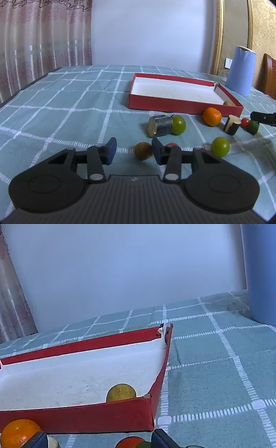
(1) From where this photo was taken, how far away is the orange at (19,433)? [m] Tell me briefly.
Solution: It's about 0.209 metres away.
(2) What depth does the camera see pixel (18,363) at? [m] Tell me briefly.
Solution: Approximately 0.445 metres.
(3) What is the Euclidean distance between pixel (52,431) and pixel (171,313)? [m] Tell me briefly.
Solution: Estimated: 0.405 metres.
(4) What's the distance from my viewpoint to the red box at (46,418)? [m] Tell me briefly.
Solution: Roughly 0.231 metres.
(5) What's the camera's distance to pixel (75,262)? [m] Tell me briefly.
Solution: That's 1.230 metres.
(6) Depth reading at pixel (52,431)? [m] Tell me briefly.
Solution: It's about 0.240 metres away.
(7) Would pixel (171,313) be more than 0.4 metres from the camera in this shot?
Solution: Yep.
